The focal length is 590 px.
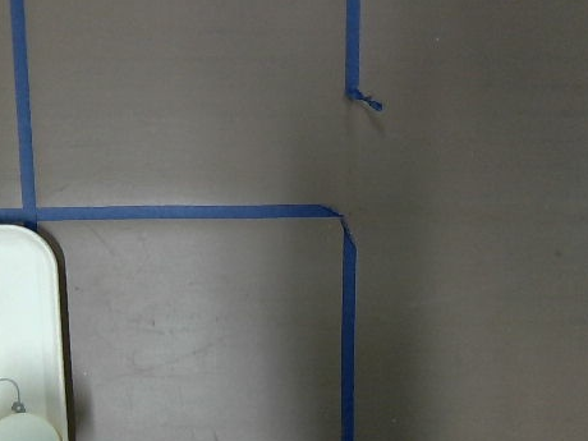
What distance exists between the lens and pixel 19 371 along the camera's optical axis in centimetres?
44.2

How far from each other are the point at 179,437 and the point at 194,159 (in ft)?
0.717

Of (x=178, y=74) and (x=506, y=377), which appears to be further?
(x=506, y=377)

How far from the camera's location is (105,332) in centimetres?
44.5

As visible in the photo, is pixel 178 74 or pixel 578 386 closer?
pixel 178 74

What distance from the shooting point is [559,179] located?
0.457 metres

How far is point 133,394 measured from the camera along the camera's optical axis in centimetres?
45.1

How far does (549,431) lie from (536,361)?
0.060 metres

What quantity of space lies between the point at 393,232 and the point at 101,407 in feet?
0.866

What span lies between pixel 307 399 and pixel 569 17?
34.2cm

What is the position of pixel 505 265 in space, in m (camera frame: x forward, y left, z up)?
(0.460, -0.161, -0.034)

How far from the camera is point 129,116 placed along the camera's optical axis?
1.417ft

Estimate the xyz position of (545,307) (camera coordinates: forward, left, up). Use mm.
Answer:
(465, -193, -67)

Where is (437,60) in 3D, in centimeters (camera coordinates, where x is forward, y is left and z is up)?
(44.4, -10.4, 11.5)

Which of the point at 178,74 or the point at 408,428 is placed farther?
the point at 408,428

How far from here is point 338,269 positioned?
0.452 m

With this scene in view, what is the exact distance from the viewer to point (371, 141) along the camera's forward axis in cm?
44.5

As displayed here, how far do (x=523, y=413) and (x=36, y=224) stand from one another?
40.5cm

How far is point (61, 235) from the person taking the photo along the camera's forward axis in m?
0.436

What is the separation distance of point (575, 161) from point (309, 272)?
214 mm

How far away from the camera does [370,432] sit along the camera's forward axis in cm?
46.5
